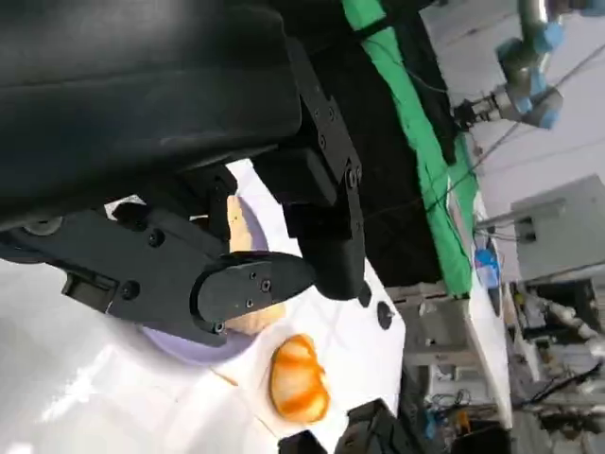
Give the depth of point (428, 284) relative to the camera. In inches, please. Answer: about 42.9 inches
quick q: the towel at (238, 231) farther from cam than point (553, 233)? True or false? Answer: false
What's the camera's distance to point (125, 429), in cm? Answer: about 29.3 centimeters
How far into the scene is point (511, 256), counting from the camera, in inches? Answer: about 82.2 inches
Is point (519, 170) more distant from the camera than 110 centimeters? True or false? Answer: true
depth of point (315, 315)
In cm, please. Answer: about 55.6 centimeters
